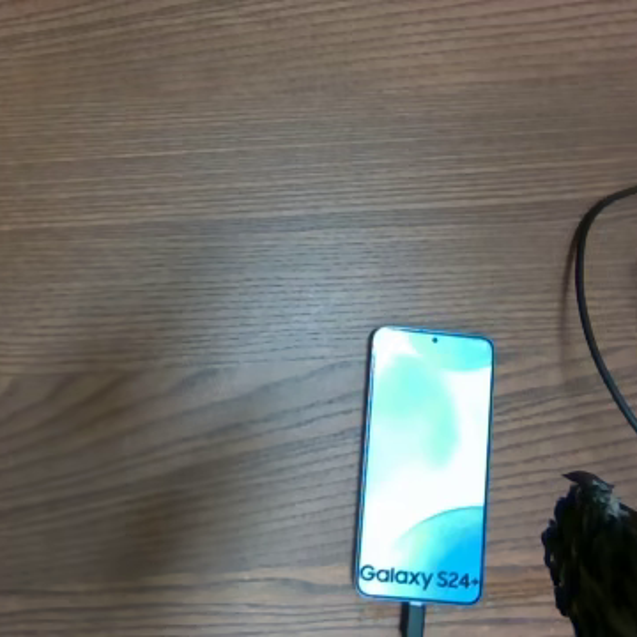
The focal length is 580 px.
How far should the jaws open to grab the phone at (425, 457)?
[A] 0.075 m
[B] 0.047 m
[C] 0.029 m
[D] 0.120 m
[A]

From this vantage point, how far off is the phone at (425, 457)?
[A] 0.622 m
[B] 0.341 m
[B]

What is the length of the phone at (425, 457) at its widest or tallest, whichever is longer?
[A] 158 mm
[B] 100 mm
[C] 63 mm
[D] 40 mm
[A]

